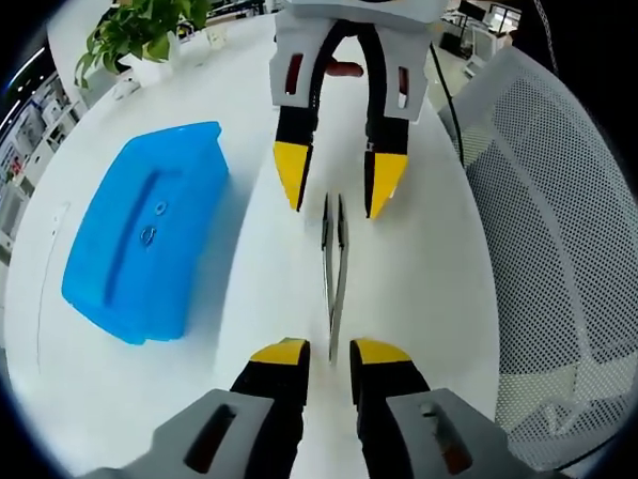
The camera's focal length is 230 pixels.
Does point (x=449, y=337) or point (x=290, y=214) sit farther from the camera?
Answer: Point (x=290, y=214), it's more distant.
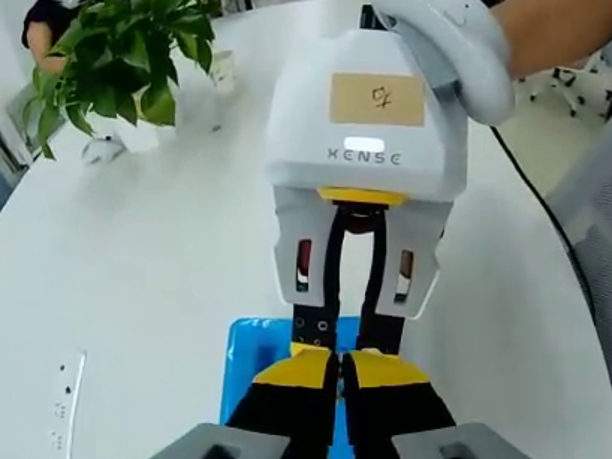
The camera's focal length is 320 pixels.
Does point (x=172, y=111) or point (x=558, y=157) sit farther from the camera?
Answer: Point (x=558, y=157), it's more distant.
